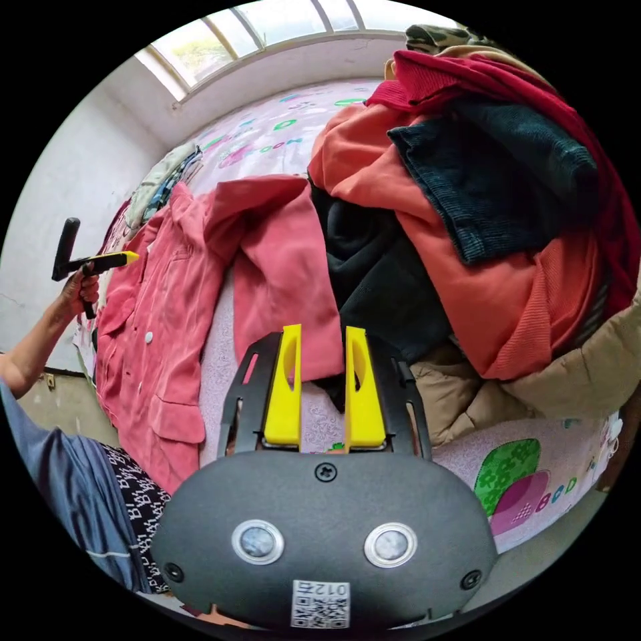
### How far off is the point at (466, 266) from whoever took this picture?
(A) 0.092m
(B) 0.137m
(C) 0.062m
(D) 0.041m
A

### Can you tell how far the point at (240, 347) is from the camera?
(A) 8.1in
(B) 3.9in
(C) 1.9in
A

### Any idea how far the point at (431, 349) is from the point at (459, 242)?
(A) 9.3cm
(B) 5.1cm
A

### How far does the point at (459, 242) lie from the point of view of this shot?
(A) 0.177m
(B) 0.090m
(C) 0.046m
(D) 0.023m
B

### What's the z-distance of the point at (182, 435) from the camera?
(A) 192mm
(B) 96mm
A

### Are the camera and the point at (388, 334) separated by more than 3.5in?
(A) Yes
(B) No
A

